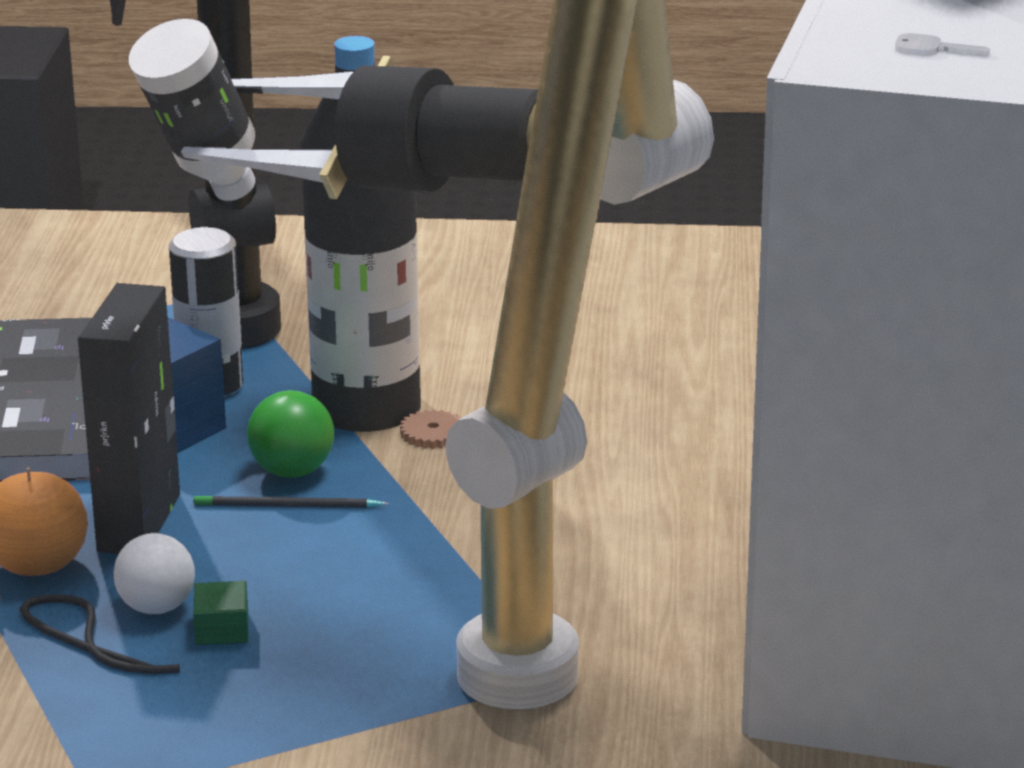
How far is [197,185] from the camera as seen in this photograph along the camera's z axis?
442.0 centimetres

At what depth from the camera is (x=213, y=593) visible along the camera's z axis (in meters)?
1.941

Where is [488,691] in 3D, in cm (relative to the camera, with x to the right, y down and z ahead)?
(-1.6, 20.5, 185.5)

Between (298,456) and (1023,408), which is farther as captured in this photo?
(298,456)

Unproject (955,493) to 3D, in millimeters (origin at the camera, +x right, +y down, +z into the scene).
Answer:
(273, 67, 1709)

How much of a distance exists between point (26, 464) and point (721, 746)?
0.623m

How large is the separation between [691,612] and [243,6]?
24.39 inches

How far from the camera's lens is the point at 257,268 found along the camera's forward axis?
2.326m

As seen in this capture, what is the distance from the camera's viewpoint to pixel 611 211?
4.321 m

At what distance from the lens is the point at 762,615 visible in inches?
70.31

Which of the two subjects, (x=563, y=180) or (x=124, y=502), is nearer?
(x=563, y=180)

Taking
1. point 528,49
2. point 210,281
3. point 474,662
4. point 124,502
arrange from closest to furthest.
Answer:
point 474,662 → point 124,502 → point 210,281 → point 528,49

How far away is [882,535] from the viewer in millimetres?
1736

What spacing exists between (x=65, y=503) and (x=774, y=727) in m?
0.538

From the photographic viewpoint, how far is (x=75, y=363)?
7.424 ft

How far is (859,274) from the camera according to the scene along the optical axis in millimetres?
1658

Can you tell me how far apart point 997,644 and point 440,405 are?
63.1cm
